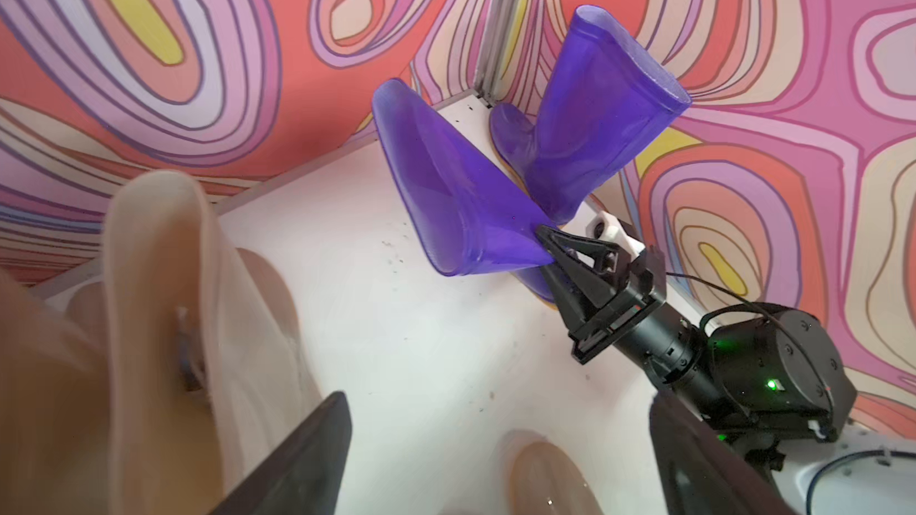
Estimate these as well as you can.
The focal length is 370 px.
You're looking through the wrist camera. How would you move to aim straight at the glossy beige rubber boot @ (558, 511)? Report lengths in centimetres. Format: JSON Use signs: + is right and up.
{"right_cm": 5.6, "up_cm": -31.3}

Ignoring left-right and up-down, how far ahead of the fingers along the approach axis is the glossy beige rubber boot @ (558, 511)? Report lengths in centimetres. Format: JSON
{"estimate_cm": 12.7}

